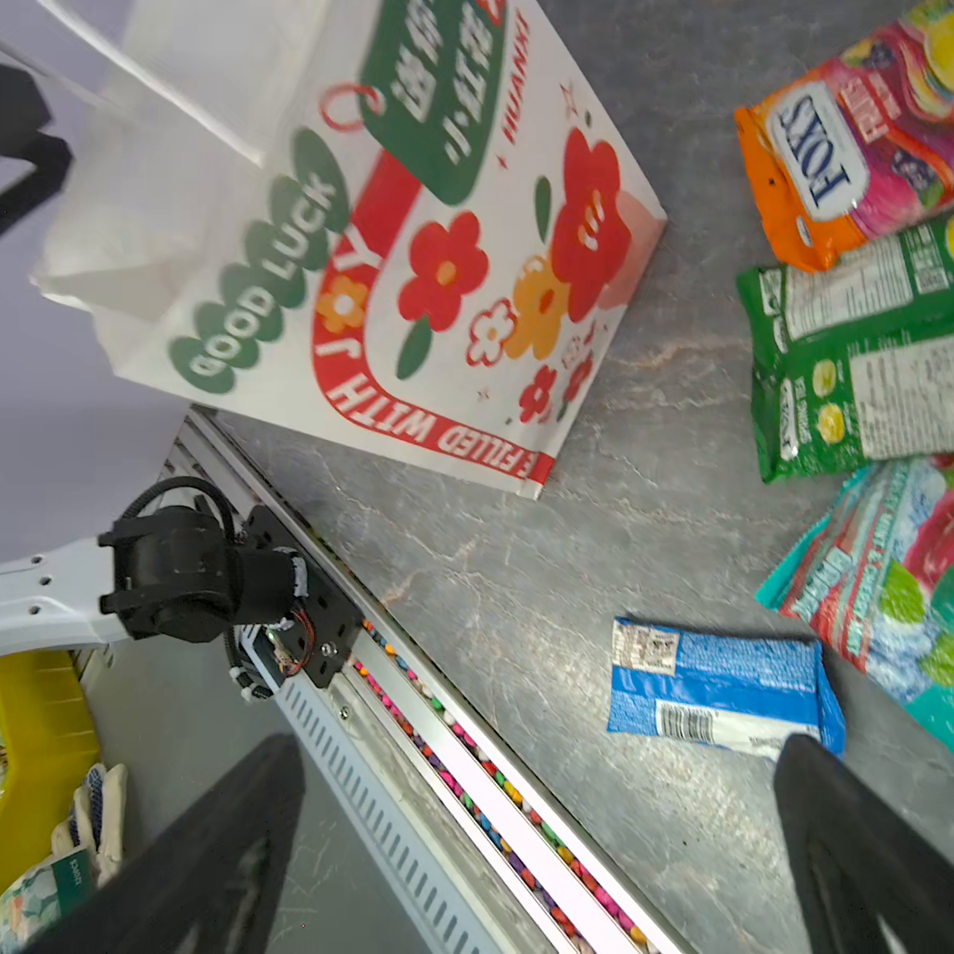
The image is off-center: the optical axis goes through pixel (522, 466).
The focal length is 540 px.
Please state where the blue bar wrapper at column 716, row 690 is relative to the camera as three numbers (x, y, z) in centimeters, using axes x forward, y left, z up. (28.7, -9.6, -11.6)
